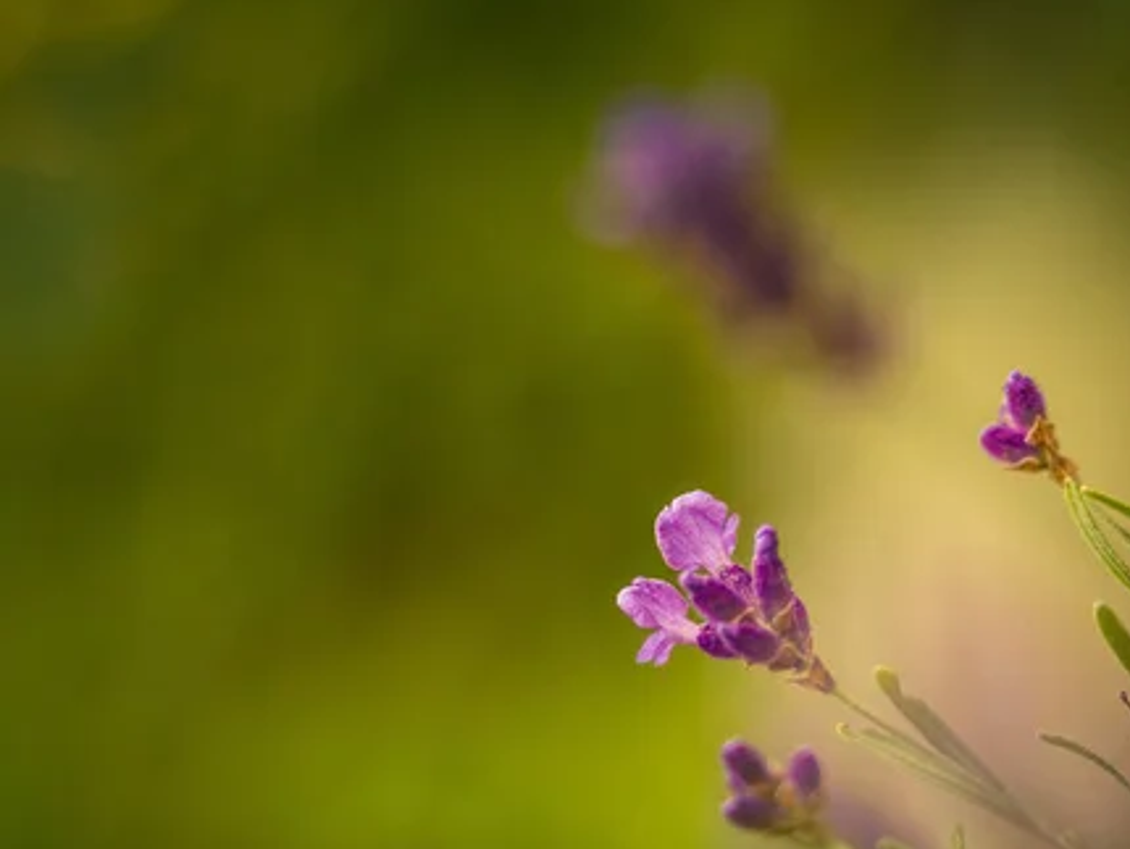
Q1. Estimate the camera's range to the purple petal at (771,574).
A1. 30.3 cm.

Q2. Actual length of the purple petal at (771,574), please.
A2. 1.0 cm.

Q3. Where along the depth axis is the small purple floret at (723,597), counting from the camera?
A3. 30.3 cm.

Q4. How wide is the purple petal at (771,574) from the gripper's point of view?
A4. 0.4 cm.

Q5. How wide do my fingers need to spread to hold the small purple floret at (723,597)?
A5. 2.0 cm.

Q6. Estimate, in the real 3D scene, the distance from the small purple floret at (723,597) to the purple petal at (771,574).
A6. 0.6 cm.

